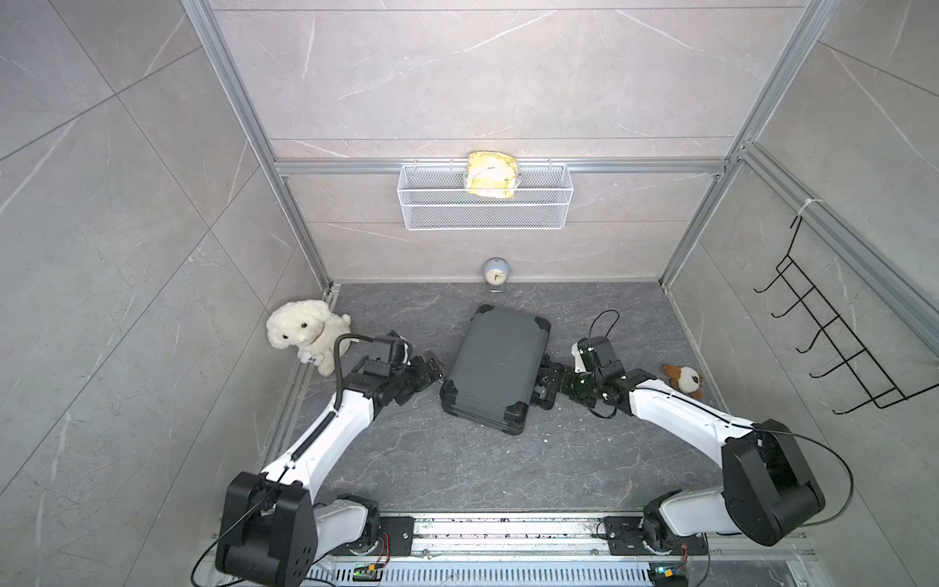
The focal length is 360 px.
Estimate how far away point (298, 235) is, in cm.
108.0
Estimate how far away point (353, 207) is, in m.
1.049
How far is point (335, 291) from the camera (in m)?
1.239
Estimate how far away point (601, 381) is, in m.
0.686
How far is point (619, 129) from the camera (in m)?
0.880
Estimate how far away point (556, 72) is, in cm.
78.3
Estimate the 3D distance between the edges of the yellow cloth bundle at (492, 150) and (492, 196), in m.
0.106
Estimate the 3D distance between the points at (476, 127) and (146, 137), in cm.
63.7
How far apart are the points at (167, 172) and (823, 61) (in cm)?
127.5
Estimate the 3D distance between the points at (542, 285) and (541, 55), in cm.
65.8
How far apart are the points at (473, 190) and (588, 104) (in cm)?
33.1
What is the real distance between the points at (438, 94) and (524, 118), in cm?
20.9
